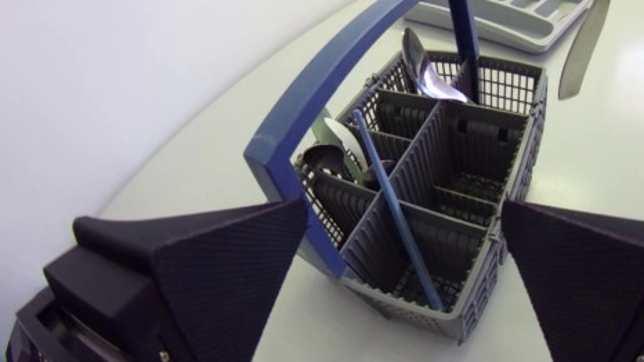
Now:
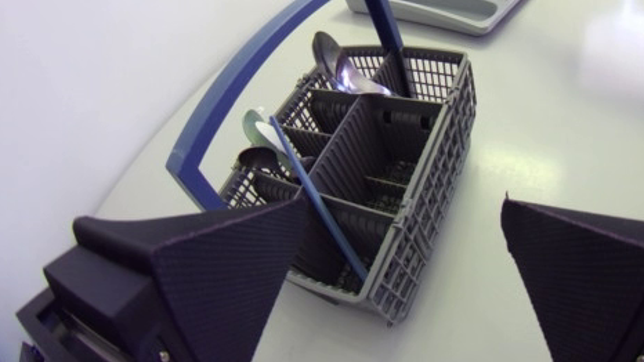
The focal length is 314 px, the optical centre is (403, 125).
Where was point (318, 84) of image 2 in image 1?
[386, 86]
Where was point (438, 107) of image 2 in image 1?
[523, 119]
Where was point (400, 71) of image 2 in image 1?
[472, 80]
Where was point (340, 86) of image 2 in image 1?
[424, 88]
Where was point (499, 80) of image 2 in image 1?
[556, 99]
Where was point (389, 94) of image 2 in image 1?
[468, 102]
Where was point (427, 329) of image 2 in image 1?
[484, 347]
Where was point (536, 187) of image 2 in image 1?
[595, 207]
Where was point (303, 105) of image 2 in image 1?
[370, 106]
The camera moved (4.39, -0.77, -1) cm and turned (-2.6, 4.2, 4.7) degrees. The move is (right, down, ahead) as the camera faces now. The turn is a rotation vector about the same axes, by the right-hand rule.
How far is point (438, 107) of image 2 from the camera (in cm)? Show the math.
Same point in image 1: (523, 119)
Lens distortion: small
With the camera's turn undone = (523, 119) rotated by (2.6, -4.2, -4.7) degrees = (496, 96)
Disparity in x = 496 − 438 = 58 px
Pixels from centre = 496 − 403 = 93 px
Depth = (focal length × move right − pixels from centre × move ahead) ÷ disparity = (314 × 4.39 − 93 × (-1)) ÷ 58 = (1378.46 − (-93)) ÷ 58 = 1471.46 ÷ 58 = 25.4 cm
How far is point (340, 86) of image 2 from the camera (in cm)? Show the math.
Same point in image 1: (424, 88)
Lens distortion: small
With the camera's turn undone = (424, 88) rotated by (2.6, -4.2, -4.7) degrees = (397, 73)
Disparity in x = 397 − 340 = 57 px
Pixels from centre = 397 − 403 = -6 px
Depth = (focal length × move right − pixels from centre × move ahead) ÷ disparity = (314 × 4.39 − (-6) × (-1)) ÷ 57 = (1378.46 − 6) ÷ 57 = 1372.46 ÷ 57 = 24.1 cm
